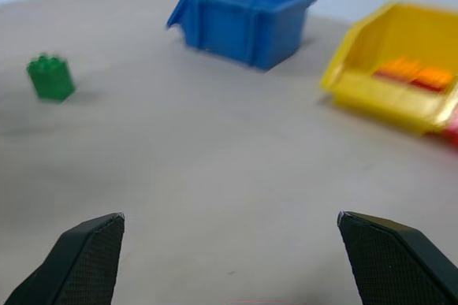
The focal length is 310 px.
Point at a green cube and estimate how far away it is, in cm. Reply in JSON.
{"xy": [49, 71], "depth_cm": 31.9}
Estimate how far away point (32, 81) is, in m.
0.33
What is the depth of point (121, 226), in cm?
9.6
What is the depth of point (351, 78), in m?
0.31
